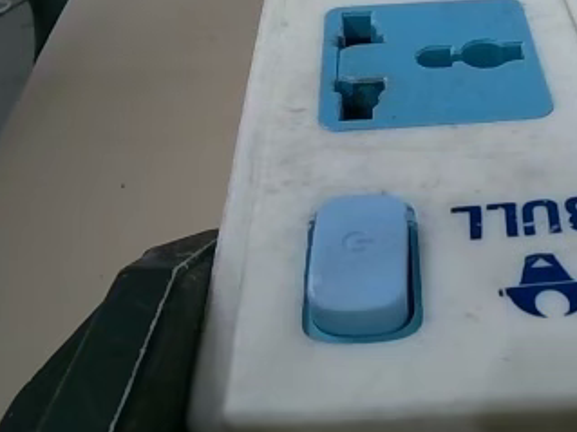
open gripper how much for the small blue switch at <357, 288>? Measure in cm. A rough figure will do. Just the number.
1
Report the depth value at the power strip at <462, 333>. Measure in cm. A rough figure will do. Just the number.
7
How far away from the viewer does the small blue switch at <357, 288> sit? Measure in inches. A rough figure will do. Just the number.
3
